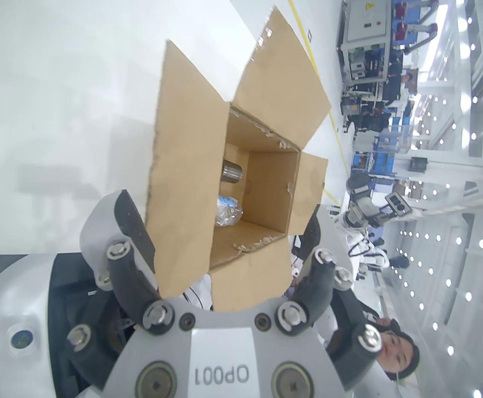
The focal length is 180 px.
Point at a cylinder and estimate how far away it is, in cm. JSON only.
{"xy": [232, 172], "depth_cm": 43.9}
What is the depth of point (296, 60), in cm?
26.5
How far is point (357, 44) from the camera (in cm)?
320.1
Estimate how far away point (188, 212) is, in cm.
20.4
